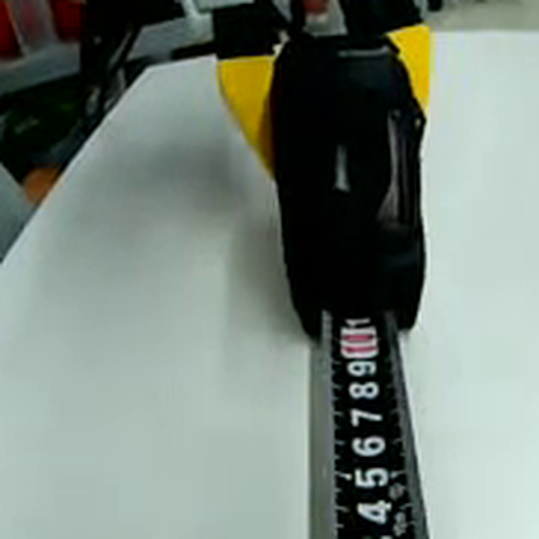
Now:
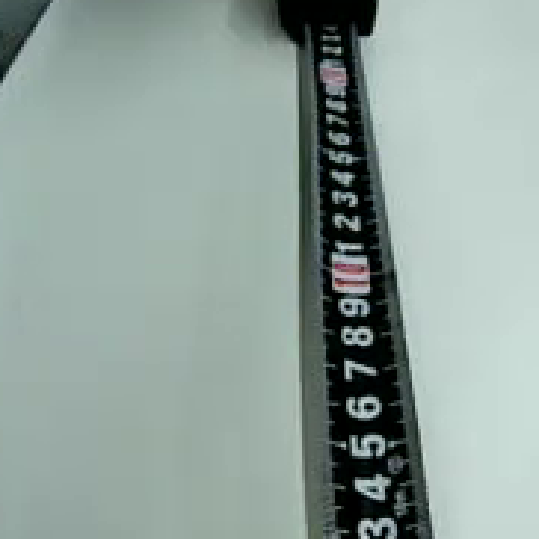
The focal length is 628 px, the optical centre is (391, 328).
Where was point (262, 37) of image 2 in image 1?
[267, 307]
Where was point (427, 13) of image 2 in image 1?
[481, 277]
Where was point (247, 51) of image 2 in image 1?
[251, 337]
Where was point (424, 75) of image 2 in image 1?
[487, 382]
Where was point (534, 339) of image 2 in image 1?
out of view
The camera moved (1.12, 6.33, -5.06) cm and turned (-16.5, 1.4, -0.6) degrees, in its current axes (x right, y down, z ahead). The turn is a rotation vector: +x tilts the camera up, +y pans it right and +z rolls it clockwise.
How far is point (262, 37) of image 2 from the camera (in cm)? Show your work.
In image 1: (267, 307)
Lens distortion: too large to triangulate
Estimated depth: about 25.1 cm
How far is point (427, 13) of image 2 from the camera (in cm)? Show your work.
In image 1: (481, 277)
Lens distortion: too large to triangulate
Estimated depth: about 26.1 cm
